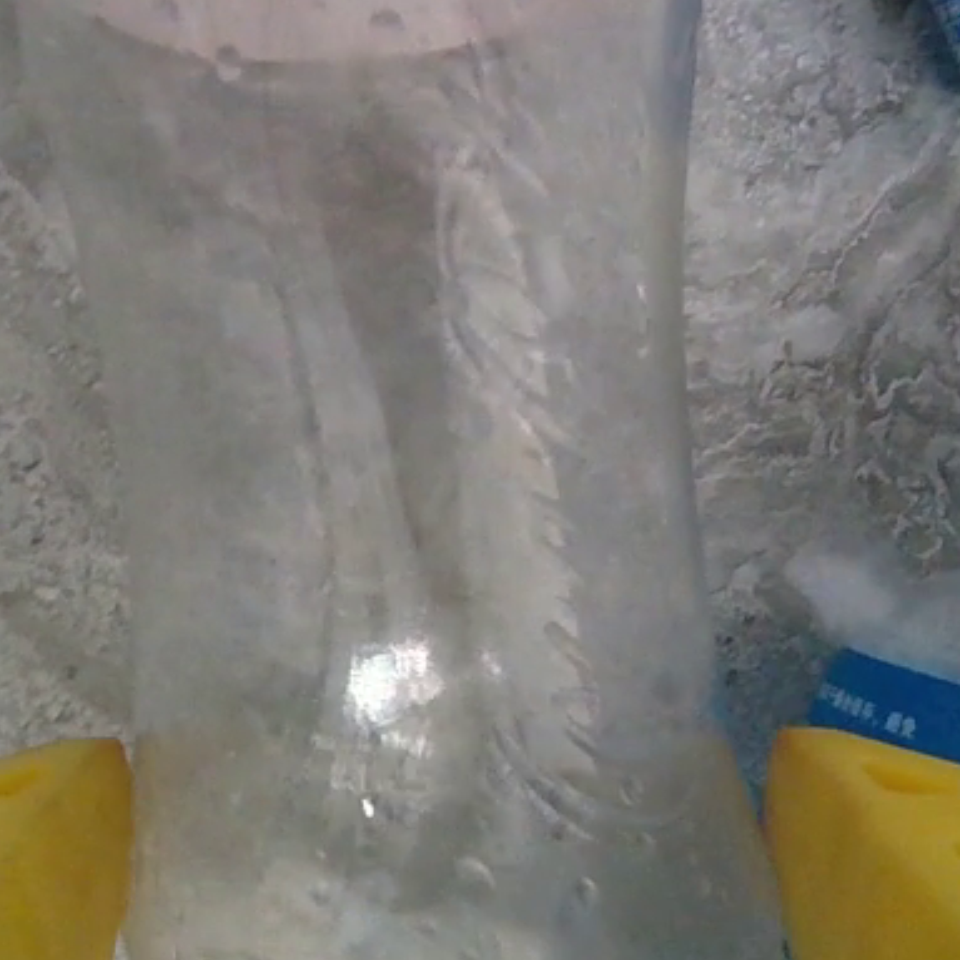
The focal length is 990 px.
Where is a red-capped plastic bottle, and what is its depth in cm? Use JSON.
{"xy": [362, 66], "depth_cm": 11.6}
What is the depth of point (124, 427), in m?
0.119
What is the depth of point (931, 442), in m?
0.148
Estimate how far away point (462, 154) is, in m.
0.119
